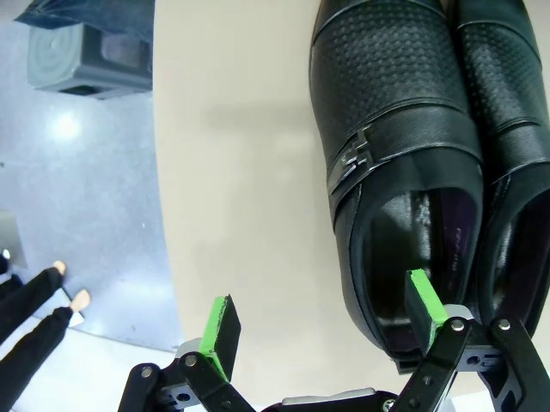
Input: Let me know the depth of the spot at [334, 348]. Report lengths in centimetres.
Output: 26.3 centimetres
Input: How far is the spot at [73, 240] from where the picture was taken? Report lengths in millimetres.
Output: 1298 millimetres
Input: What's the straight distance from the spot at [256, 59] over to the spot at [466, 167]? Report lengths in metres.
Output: 0.151 metres
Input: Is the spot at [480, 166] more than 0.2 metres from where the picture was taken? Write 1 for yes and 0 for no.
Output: 0
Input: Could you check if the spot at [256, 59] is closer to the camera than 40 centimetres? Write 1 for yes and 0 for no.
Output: 1
